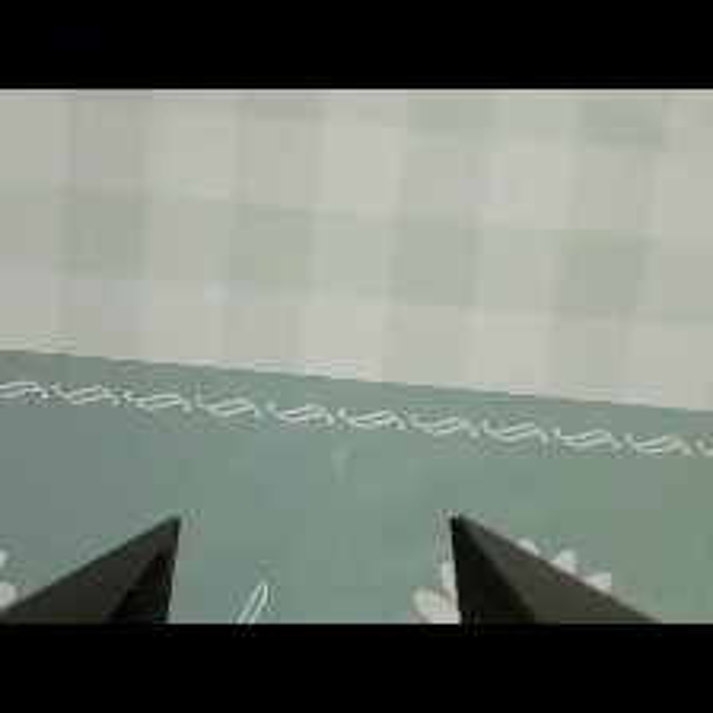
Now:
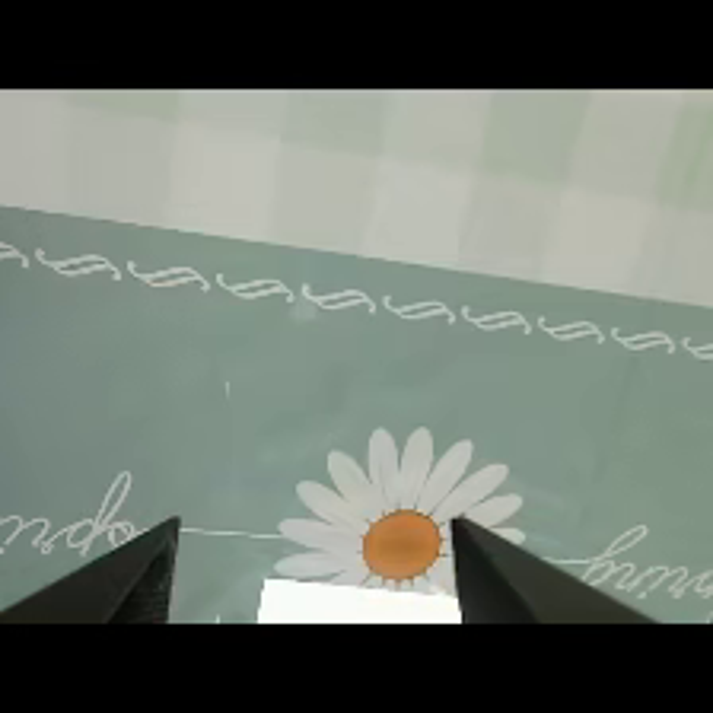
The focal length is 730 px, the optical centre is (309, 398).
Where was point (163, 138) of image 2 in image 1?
[294, 303]
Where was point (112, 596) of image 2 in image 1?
on the gripper
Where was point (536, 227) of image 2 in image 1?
[612, 356]
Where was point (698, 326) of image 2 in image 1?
out of view
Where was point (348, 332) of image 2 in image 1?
[452, 453]
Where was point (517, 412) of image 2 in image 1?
[615, 522]
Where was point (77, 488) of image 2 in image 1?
[222, 596]
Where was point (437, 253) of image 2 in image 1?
[526, 381]
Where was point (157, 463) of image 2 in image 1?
[289, 573]
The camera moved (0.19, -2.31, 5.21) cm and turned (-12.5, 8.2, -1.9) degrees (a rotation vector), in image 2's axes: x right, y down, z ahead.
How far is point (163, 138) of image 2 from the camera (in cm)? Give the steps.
In image 1: (294, 303)
Lens distortion: small
Without the rotation = (294, 303) rotated by (12.5, -8.2, 1.9) degrees = (190, 128)
Disparity in x = 190 - 163 = 27 px
Pixels from centre = 190 - 309 = -119 px
Depth = (focal length * move right - pixels from centre * move ahead) / disparity = (730 * 0.19 - (-119) * 5.21) / 27 = (138.7 - (-619.99)) / 27 = 758.69 / 27 = 28.1 cm
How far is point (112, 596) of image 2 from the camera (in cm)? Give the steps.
In image 1: it moves with the camera, so can't triangulate
Depth: about 14.6 cm
